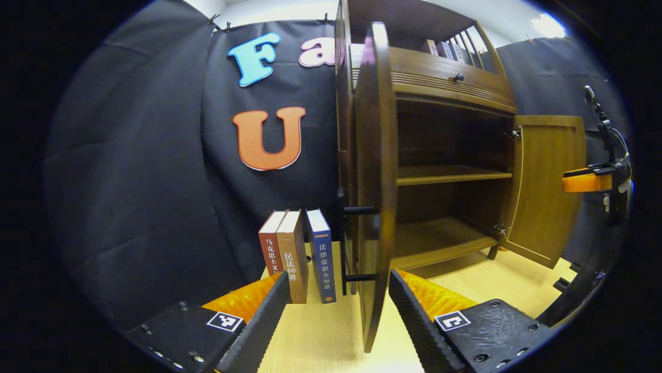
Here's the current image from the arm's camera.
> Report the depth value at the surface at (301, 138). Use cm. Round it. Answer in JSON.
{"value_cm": 80}
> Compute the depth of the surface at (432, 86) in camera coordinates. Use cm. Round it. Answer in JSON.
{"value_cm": 36}
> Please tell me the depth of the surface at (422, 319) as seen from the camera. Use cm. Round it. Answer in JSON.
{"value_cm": 7}
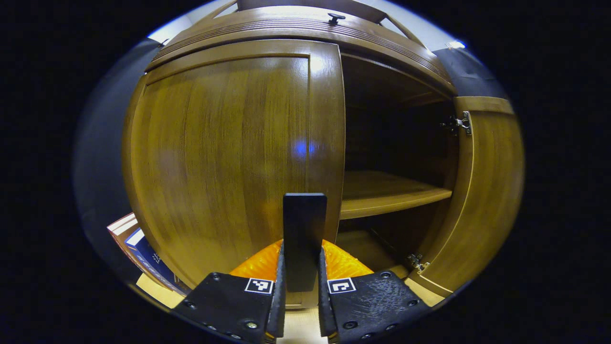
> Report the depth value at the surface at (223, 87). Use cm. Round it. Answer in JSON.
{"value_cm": 10}
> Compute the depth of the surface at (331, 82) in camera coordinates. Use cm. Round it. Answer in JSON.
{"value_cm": 12}
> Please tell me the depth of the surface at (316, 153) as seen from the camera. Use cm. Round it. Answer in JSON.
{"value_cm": 13}
